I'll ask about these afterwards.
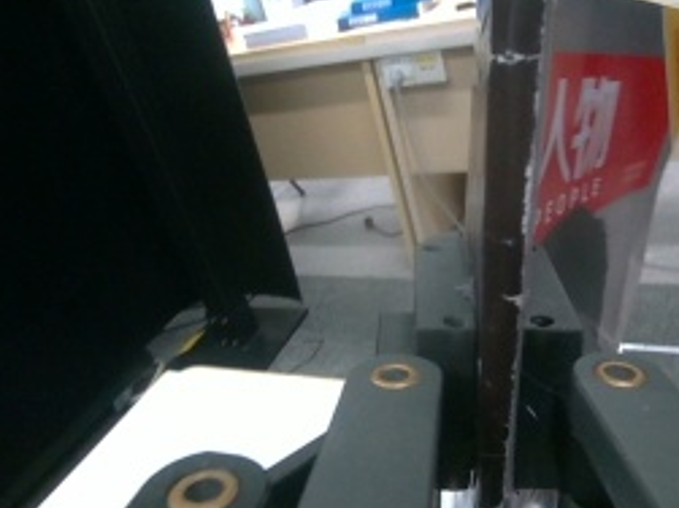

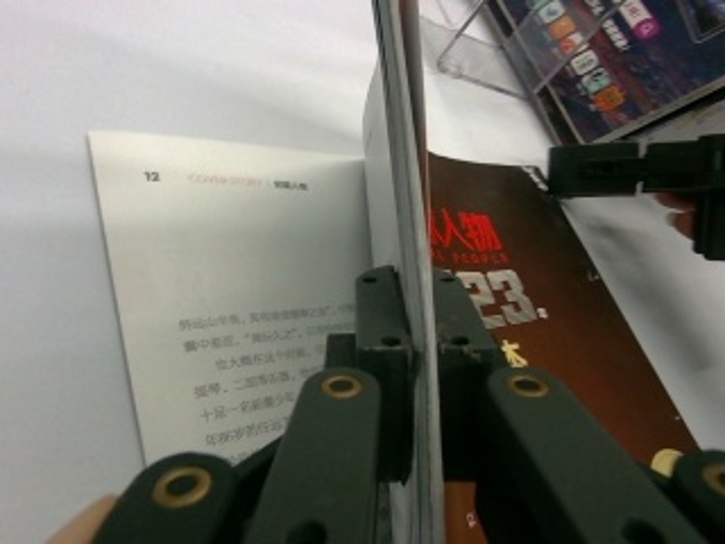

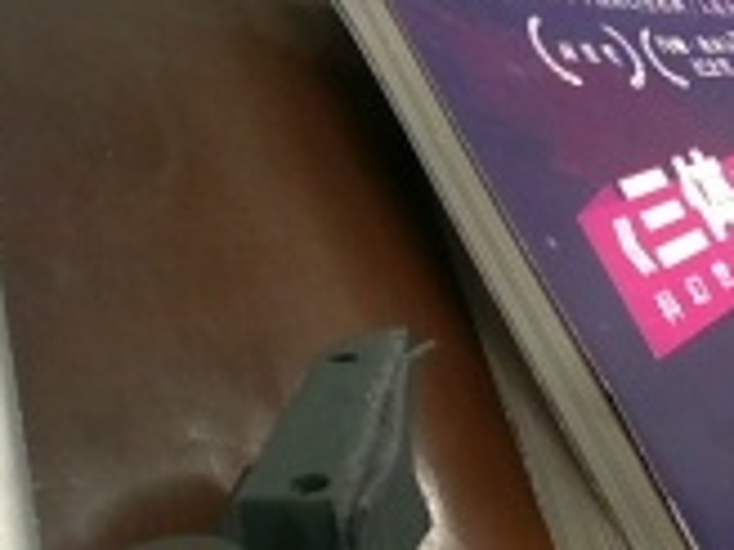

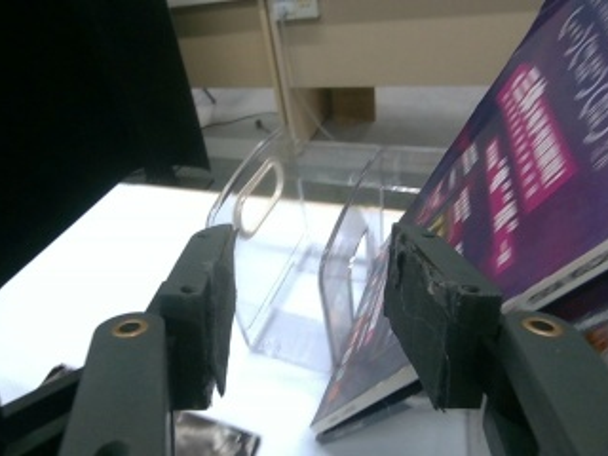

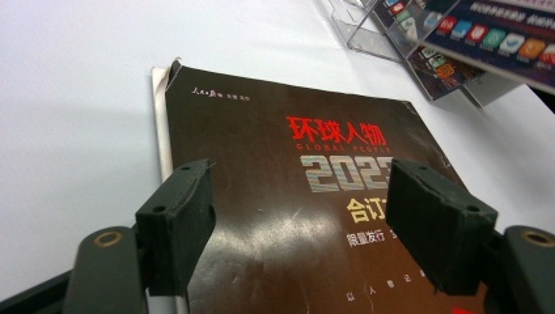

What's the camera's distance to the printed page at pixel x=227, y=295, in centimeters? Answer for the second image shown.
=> 13 cm.
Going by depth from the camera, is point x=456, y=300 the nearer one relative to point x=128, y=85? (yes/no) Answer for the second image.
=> Yes.
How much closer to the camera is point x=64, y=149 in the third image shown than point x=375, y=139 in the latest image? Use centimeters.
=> 7 cm.
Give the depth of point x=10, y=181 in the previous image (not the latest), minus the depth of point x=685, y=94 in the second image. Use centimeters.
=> 96 cm.
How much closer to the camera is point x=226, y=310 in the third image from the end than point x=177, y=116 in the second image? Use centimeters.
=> 3 cm.
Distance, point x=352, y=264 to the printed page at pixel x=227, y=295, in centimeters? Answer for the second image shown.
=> 5 cm.
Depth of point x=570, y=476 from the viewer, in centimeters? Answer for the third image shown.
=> 13 cm.
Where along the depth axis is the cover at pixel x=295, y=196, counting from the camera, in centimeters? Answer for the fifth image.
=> 14 cm.
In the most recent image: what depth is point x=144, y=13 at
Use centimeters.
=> 17 cm.
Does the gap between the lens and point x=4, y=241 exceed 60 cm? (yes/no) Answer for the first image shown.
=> Yes.
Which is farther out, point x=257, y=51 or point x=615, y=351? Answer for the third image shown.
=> Point x=257, y=51.
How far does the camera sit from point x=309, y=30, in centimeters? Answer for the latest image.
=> 25 cm.
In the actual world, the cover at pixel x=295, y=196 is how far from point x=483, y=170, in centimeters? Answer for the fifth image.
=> 21 cm.
